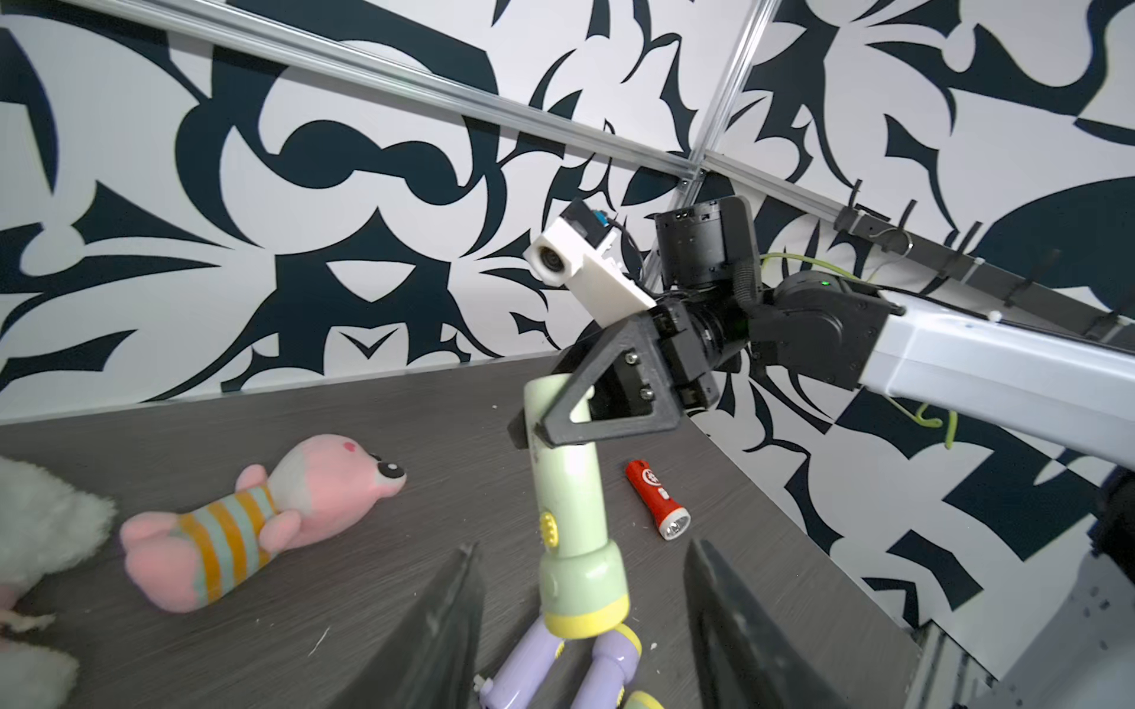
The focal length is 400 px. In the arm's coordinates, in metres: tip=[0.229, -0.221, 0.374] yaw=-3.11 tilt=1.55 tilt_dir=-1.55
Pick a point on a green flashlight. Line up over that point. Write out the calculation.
Green flashlight: at (585, 599)
Where the gripper would land: below the image
Error right in the image ≈ 0.038 m
Error up in the image ≈ 0.057 m
Image right, in the arm's axes = (cos(yaw), sin(yaw)) = (cos(-3.11), sin(-3.11)) = (-1.000, -0.032)
Image up, in the arm's axes = (-sin(yaw), cos(yaw)) = (0.032, -1.000)
Move = error right × image right + error up × image up = 0.038 × (-1.000, -0.032) + 0.057 × (0.032, -1.000) = (-0.036, -0.058) m
New position = tip + move = (0.229, -0.221) + (-0.036, -0.058) = (0.193, -0.279) m
Length of the move = √((-0.036)² + (-0.058)²) = 0.068 m
Lined up to begin with (within 0.02 m)? 0.068 ≥ 0.02, so no
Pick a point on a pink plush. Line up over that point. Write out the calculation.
Pink plush: at (195, 552)
Where the gripper would land: below the image
Error right in the image ≈ -0.231 m
Error up in the image ≈ 0.147 m
Image right, in the arm's axes = (cos(yaw), sin(yaw)) = (cos(-3.11), sin(-3.11)) = (-1.000, -0.032)
Image up, in the arm's axes = (-sin(yaw), cos(yaw)) = (0.032, -1.000)
Move = error right × image right + error up × image up = -0.231 × (-1.000, -0.032) + 0.147 × (0.032, -1.000) = (0.236, -0.140) m
New position = tip + move = (0.229, -0.221) + (0.236, -0.140) = (0.465, -0.361) m
Length of the move = √(0.236² + (-0.140)²) = 0.274 m
Lined up to begin with (within 0.02 m)? 0.274 ≥ 0.02, so no
